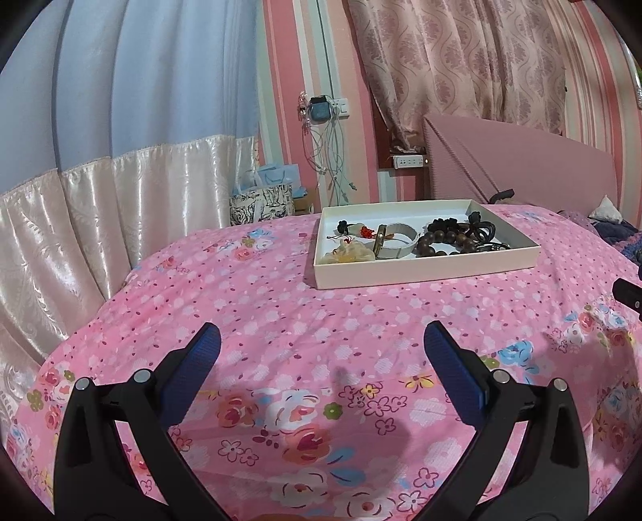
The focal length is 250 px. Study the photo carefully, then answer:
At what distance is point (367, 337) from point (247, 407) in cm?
12.1

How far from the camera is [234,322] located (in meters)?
0.250

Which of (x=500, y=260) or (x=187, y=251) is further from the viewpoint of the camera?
(x=187, y=251)

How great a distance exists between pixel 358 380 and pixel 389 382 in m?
0.024

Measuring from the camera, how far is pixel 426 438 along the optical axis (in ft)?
0.382

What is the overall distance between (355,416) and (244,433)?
0.258 feet

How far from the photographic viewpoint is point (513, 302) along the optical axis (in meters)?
0.214

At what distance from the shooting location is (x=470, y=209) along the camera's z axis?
1.480ft

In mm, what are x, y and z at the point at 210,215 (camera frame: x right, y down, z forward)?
(-299, -112, 621)

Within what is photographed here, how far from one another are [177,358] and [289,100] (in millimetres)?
1176

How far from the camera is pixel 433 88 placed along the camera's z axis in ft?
2.869

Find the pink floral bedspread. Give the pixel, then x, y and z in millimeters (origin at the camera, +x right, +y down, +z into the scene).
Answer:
(281, 321), at (-40, 67, 248)

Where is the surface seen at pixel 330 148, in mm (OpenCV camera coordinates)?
(44, -498, 1068)

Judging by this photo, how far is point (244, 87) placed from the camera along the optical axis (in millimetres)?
878

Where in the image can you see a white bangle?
[397,241]

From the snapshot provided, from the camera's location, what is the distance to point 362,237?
16.31 inches

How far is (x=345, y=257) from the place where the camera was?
31.2 centimetres

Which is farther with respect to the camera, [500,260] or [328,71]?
[328,71]

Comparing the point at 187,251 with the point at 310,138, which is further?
the point at 310,138
